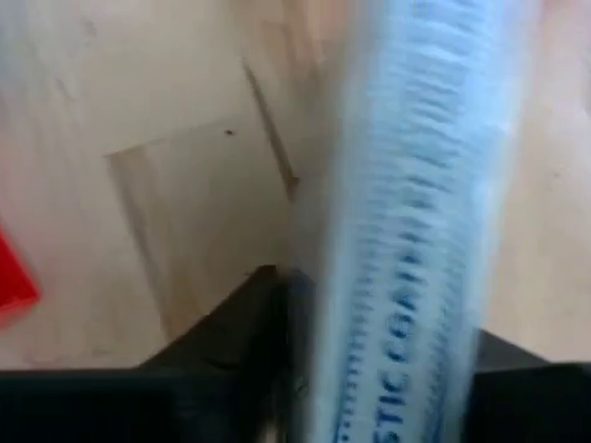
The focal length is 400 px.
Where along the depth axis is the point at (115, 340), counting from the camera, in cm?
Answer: I'd estimate 10.6 cm.
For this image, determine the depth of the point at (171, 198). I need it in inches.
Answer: Its depth is about 4.2 in.
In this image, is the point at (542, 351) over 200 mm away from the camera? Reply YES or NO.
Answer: NO
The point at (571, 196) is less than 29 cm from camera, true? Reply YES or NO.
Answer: YES
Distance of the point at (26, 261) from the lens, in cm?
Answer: Around 10.4 cm.
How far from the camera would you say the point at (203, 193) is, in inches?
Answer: About 4.3 in.
